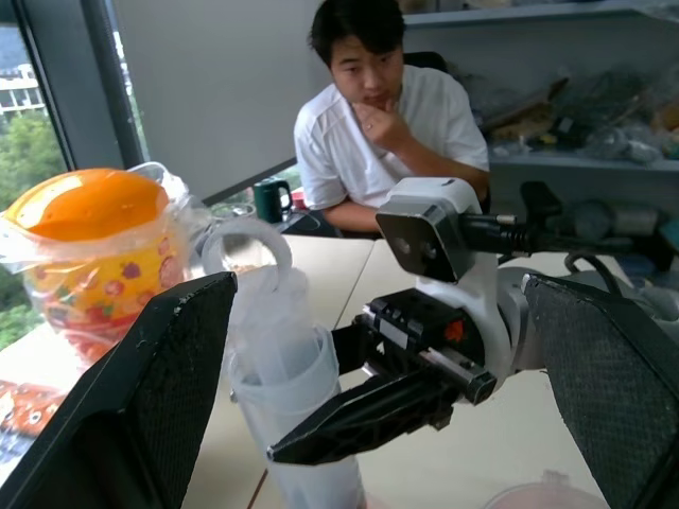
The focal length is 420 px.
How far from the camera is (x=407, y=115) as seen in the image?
3.178ft

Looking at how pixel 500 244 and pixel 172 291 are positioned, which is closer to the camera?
pixel 172 291

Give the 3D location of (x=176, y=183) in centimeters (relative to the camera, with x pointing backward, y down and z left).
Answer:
(-51.3, -9.1, 20.2)

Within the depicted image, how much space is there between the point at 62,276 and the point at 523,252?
0.41 meters

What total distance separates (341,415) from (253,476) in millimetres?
240

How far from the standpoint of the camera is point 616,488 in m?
0.07

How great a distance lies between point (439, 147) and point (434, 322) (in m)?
0.86

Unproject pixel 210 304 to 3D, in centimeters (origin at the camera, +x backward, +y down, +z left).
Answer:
(-8.6, 1.0, 2.7)

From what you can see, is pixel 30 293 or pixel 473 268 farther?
pixel 30 293

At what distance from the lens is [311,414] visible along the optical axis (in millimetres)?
156

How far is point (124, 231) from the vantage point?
1.334ft

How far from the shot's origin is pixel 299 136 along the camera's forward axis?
103.1cm

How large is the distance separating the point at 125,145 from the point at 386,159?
0.68 meters

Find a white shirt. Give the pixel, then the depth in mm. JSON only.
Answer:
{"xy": [337, 144], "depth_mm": 1009}

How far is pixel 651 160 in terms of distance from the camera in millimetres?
1273

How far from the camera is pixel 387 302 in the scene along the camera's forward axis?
202 millimetres

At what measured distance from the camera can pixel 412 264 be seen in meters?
0.21

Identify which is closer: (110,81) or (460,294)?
(460,294)
